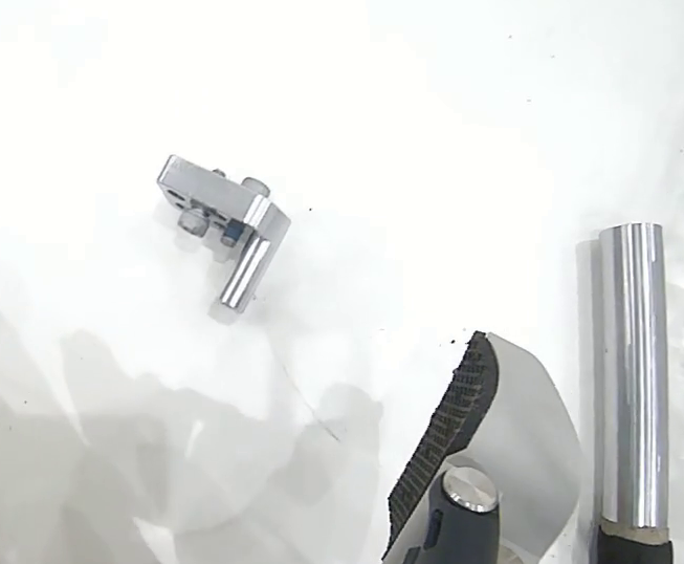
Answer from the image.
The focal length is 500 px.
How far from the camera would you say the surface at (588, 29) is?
approximately 20.2 centimetres
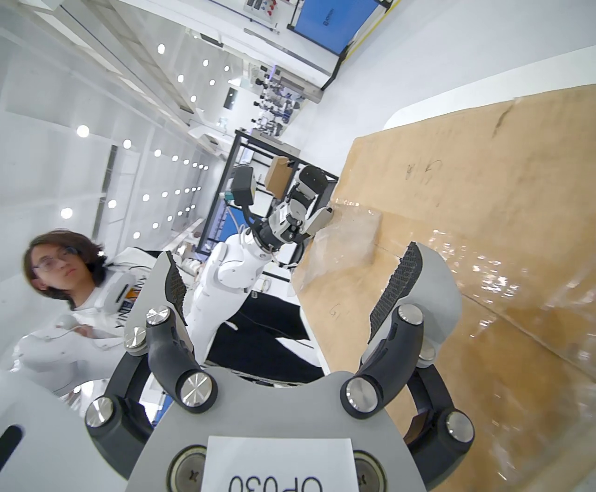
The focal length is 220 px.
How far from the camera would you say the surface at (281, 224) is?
approximately 38.6 centimetres
